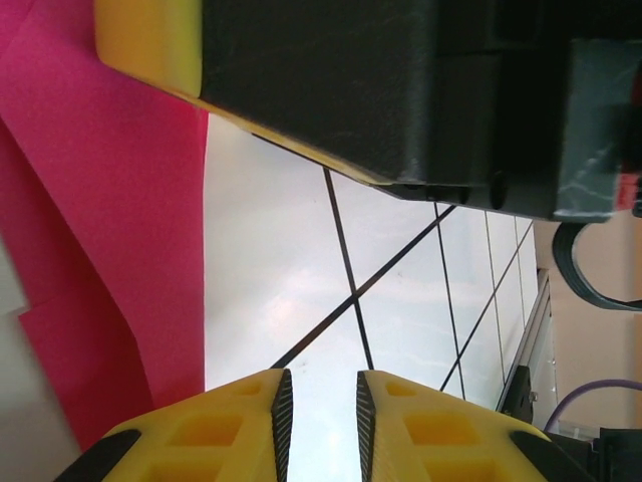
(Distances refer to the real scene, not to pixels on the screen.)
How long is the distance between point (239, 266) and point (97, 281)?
0.042 metres

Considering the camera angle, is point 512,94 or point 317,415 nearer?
point 512,94

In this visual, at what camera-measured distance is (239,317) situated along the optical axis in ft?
0.394

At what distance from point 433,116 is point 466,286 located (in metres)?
0.250

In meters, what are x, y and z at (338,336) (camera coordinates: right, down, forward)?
(0.008, 0.038, 0.161)

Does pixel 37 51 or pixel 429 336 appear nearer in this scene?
pixel 37 51

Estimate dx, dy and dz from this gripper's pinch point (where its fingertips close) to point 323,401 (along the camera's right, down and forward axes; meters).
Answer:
(0.000, 0.027, 0.059)

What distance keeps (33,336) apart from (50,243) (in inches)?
0.74

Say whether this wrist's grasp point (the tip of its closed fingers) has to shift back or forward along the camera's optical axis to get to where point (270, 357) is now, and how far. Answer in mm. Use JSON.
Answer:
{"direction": "forward", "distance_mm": 37}

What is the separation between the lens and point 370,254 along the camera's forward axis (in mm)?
181

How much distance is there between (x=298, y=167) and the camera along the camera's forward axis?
0.142m

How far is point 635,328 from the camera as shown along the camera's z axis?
0.545 metres

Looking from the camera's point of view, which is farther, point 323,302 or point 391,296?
point 391,296

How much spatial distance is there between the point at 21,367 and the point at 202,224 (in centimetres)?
5.0

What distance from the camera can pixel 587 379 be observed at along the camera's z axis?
60.7 centimetres

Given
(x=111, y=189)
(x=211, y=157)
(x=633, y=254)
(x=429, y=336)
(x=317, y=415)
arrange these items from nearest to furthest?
(x=111, y=189) → (x=211, y=157) → (x=317, y=415) → (x=429, y=336) → (x=633, y=254)

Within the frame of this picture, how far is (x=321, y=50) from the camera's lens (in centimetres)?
5.5

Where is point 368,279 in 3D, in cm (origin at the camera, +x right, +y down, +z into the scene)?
(2.2, 1.6, 17.9)

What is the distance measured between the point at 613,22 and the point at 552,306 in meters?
0.641

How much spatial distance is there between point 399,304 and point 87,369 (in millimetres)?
150

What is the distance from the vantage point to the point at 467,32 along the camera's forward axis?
0.189ft

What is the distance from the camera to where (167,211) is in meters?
0.099

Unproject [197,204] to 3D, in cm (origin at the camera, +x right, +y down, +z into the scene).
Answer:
(-3.3, -1.0, 10.6)

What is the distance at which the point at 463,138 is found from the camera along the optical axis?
6.1cm

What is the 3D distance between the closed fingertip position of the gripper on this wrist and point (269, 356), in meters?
0.041

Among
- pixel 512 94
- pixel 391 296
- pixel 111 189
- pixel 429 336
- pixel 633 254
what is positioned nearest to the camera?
pixel 512 94

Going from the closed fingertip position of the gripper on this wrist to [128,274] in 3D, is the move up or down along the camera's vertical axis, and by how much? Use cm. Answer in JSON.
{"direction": "up", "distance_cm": 2.7}
